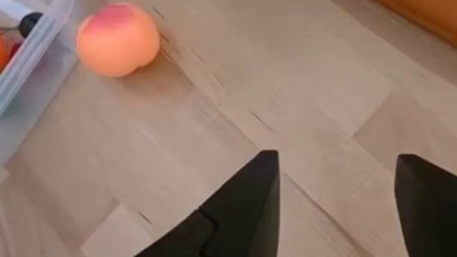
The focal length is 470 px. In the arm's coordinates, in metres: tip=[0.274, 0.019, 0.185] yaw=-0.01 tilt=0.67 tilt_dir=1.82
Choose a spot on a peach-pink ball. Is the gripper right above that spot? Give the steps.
Peach-pink ball: pixel (116, 33)
Where the gripper would land: (368, 210)
Offset right in the picture ≈ -0.155 m
Offset up in the picture ≈ 0.110 m
Picture right, in the arm's axes = (cos(yaw), sin(yaw)) = (cos(-0.01), sin(-0.01)) = (1.000, -0.010)
Picture up, in the arm's axes = (-sin(yaw), cos(yaw)) = (0.010, 1.000)
Move = offset right × picture right + offset up × picture up = -0.155 × (1.000, -0.010) + 0.110 × (0.010, 1.000) = (-0.154, 0.112) m
New position = tip + move = (0.274, 0.019) + (-0.154, 0.112) = (0.120, 0.131) m
Distance to move = √((-0.154)² + 0.112²) = 0.190 m
Lined up (within 0.02 m)? 0.190 ≥ 0.02, so no
